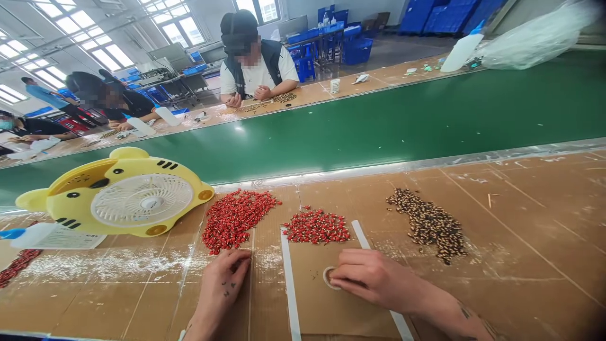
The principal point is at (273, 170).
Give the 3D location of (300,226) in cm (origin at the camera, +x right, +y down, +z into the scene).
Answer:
(6.4, 18.1, 35.8)

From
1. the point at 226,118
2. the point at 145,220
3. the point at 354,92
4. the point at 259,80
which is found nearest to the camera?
the point at 145,220

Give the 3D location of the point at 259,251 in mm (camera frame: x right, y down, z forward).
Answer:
(-34, 255, 347)

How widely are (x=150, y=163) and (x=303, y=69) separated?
371.6 cm

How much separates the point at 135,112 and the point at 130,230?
5.353 ft

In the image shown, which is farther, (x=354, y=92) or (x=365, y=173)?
(x=354, y=92)

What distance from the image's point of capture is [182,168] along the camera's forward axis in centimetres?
37.9

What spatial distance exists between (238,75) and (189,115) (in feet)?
1.754

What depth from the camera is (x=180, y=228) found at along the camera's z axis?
446mm

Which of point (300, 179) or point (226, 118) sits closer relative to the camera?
point (300, 179)

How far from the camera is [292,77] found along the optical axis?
1044 mm

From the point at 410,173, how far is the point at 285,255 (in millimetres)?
426

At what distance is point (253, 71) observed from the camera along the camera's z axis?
1.013 metres

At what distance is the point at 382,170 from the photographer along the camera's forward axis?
0.432m

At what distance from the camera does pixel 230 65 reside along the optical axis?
0.953 meters

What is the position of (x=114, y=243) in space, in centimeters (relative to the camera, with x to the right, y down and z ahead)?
(-50.2, 30.7, 46.3)

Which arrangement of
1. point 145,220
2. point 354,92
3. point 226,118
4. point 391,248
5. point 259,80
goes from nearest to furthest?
point 391,248
point 145,220
point 354,92
point 226,118
point 259,80

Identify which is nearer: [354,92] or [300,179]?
[300,179]

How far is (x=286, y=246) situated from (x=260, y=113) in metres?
0.865

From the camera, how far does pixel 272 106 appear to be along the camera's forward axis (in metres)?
0.913

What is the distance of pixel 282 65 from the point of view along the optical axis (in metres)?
0.964

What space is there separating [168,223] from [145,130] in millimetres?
1013

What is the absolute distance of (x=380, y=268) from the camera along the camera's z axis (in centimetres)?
20.3
